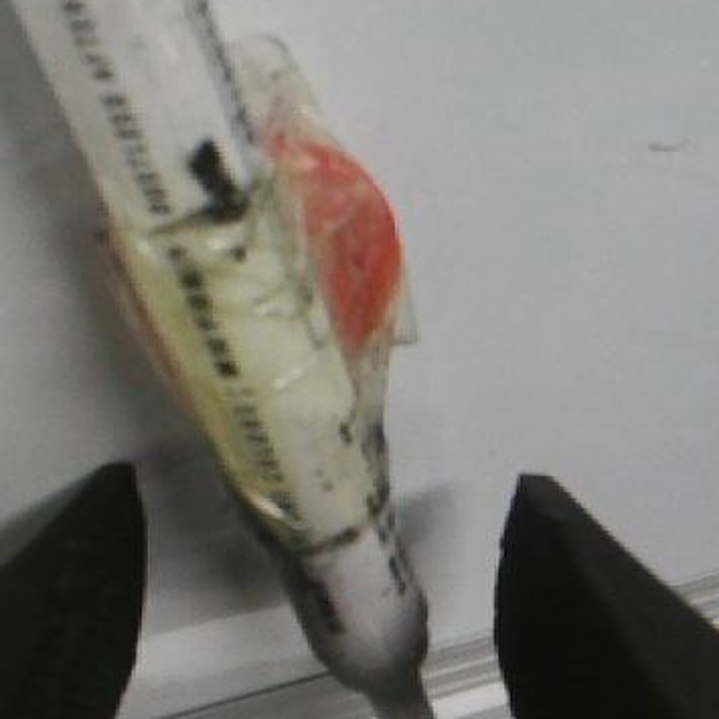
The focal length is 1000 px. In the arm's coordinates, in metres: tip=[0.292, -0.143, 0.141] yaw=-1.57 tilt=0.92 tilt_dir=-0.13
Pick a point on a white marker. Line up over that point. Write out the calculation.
White marker: at (266, 379)
Spot straight below the gripper: (321, 541)
Gap right in the picture ≈ -0.012 m
Gap up in the picture ≈ 0.005 m
Picture right, in the arm's axes = (cos(yaw), sin(yaw)) = (cos(-1.57), sin(-1.57)) = (0.001, -1.000)
Picture up, in the arm's axes = (-sin(yaw), cos(yaw)) = (1.000, 0.001)
Move = gap right × picture right + gap up × picture up = -0.012 × (0.001, -1.000) + 0.005 × (1.000, 0.001) = (0.005, 0.012) m
Target = tip + move = (0.292, -0.143) + (0.005, 0.012) = (0.297, -0.131) m
Distance to move = √(0.005² + 0.012²) = 0.013 m
Lined up to begin with (within 0.02 m)? 0.013 < 0.02, so yes
